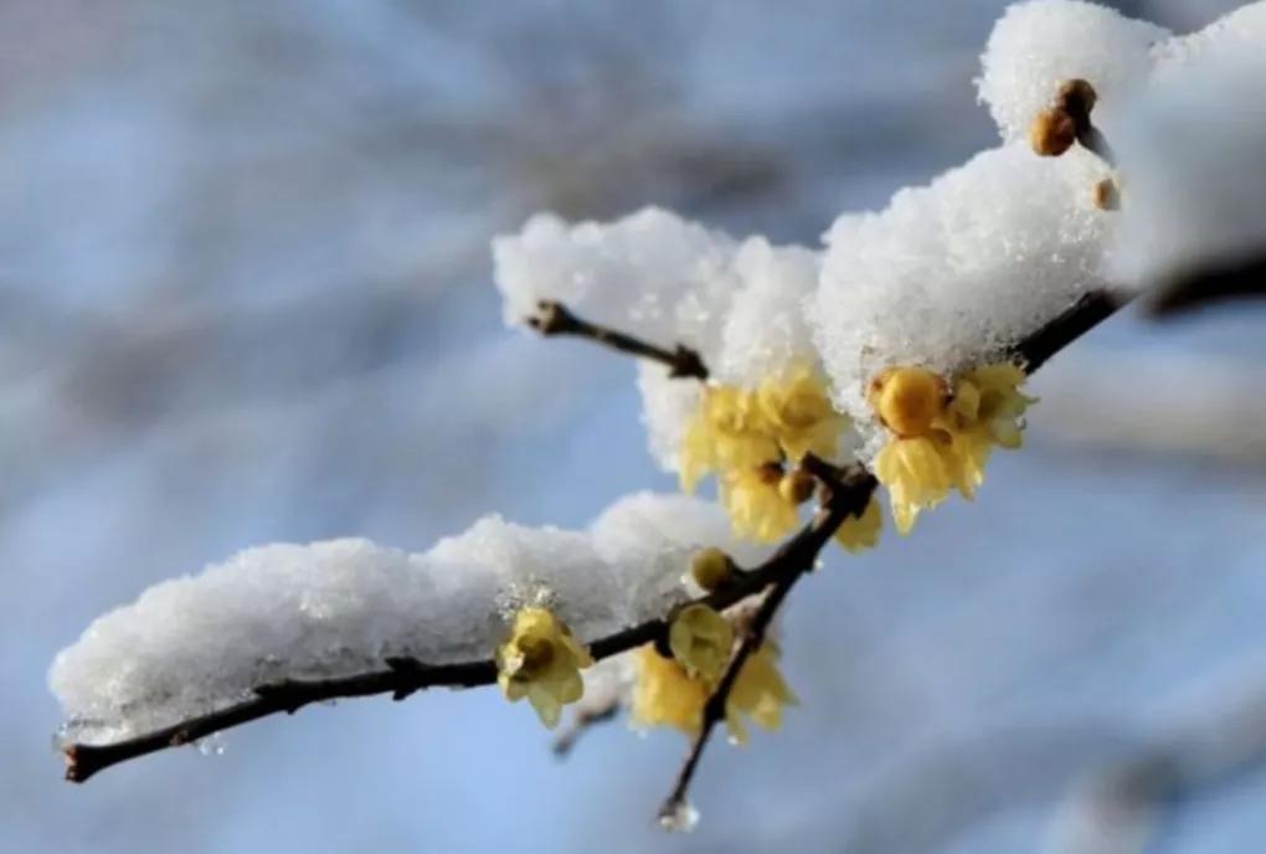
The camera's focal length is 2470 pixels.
How far does the tree branch at pixel (x=618, y=642) lie from the point of view of this shot? Answer in a sentence.
From where the picture was taken, the tree branch at pixel (x=618, y=642) is about 49.5 centimeters away.

How far does the thin twig at pixel (x=799, y=561) lie from the point of view of this shot? Answer in a sentence.
From where the picture was taken, the thin twig at pixel (x=799, y=561) is about 52.1 centimeters away.

How far does the yellow flower at pixel (x=943, y=432) lie from the point of view of this shot? Answer in a sentence.
From where the picture was taken, the yellow flower at pixel (x=943, y=432) is about 47.2 centimeters away.

How far does the clump of snow at pixel (x=368, y=610) lie from the point of view of this shot? Answer in a sentence.
From where the picture was taken, the clump of snow at pixel (x=368, y=610) is about 48.4 centimeters away.

How far does the yellow flower cluster at pixel (x=761, y=447) lie from the point of view of this shot? Answer in a sentence.
From where the picture was taken, the yellow flower cluster at pixel (x=761, y=447) is about 54.7 centimeters away.

How far does the surface at (x=377, y=665) lie from the point of view of this shot? Answer in a sentence.
From where the picture was taken, the surface at (x=377, y=665) is about 48.2 centimeters away.

am i right that the surface at (x=1082, y=257) is further from camera than the surface at (x=736, y=387)
nope

